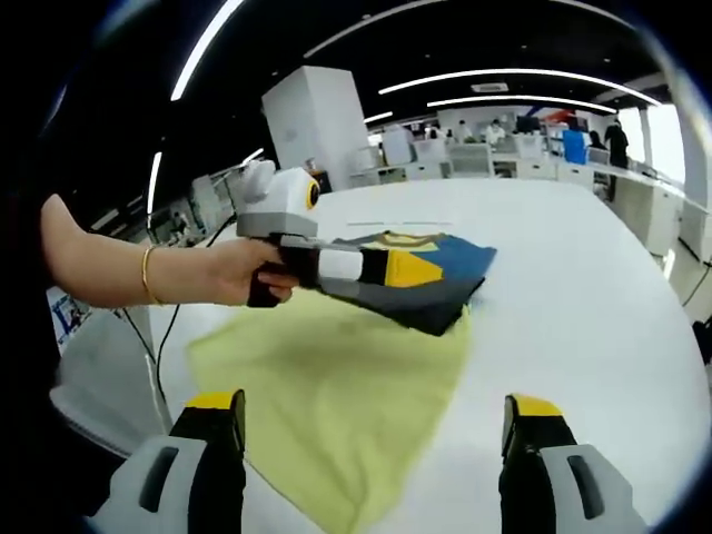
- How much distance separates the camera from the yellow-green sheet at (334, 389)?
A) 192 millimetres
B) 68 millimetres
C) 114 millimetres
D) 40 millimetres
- A
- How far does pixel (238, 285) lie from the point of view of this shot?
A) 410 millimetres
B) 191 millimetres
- B
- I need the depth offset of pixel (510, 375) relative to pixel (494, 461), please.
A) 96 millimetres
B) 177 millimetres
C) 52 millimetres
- C
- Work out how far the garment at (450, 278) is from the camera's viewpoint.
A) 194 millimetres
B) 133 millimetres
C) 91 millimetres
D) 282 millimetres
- D
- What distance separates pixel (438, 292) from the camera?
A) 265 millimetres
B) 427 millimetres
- A
